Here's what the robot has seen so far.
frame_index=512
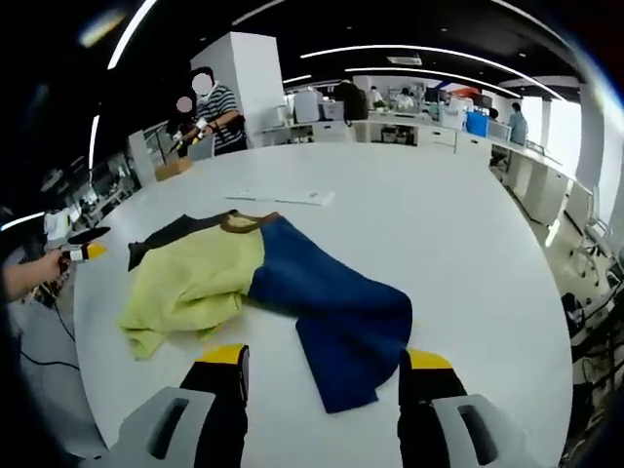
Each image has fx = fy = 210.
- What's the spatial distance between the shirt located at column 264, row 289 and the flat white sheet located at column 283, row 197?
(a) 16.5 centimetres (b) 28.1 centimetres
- b
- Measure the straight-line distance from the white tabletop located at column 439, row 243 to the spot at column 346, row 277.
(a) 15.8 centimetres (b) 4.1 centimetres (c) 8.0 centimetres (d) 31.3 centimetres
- a
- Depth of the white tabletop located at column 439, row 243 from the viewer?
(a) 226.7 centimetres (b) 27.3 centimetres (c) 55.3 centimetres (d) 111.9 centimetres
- b
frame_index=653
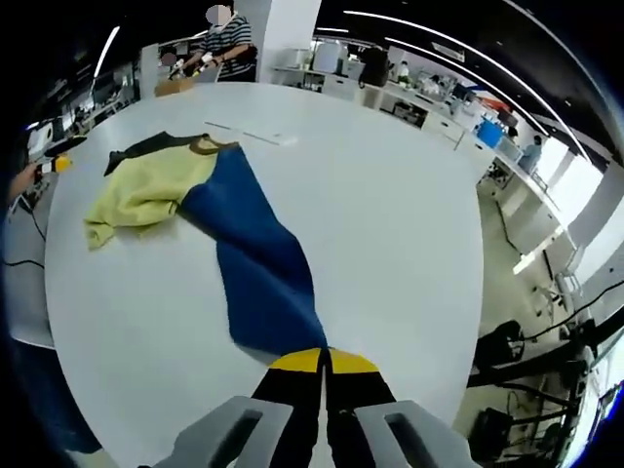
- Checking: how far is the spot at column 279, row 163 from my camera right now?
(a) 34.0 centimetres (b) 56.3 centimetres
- a
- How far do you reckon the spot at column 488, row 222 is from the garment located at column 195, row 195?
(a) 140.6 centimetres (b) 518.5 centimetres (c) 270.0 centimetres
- c
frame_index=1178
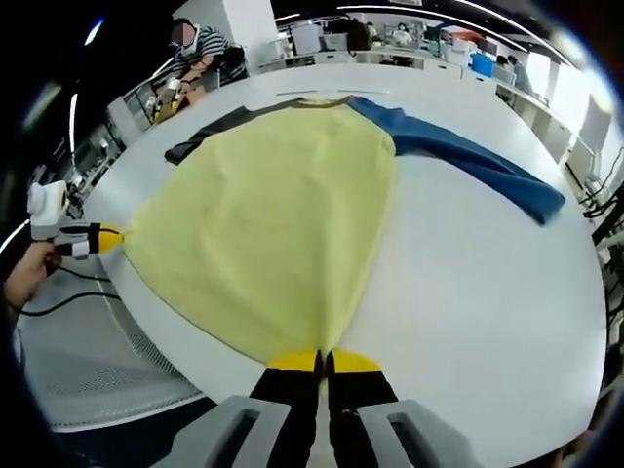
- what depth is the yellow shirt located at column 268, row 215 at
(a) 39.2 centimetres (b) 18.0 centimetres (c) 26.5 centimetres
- b
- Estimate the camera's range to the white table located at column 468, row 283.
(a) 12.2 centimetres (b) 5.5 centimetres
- a
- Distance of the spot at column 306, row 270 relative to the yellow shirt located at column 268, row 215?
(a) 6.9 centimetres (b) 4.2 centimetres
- a
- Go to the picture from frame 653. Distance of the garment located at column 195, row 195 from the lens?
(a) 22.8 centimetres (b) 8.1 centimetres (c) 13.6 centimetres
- a
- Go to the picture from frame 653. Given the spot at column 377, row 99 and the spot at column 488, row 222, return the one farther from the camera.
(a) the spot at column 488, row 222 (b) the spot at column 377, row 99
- b
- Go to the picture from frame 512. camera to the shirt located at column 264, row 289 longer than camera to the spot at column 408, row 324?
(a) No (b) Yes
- b
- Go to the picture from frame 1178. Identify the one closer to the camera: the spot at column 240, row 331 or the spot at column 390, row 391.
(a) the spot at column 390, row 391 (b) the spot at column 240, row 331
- a
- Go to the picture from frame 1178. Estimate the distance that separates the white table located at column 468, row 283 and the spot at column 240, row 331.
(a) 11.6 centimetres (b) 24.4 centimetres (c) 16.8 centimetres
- c
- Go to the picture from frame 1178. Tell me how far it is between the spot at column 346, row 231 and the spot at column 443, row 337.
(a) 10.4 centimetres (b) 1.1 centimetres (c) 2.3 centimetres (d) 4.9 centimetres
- a
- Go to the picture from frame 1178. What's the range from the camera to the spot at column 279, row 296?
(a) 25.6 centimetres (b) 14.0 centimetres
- b
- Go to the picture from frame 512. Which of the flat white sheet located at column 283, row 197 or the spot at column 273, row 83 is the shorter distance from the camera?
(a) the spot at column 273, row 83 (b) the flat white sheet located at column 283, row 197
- b
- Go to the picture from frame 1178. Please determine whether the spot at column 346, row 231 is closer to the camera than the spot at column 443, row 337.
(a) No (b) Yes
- a
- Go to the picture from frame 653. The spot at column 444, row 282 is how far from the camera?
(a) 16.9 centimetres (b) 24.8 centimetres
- b
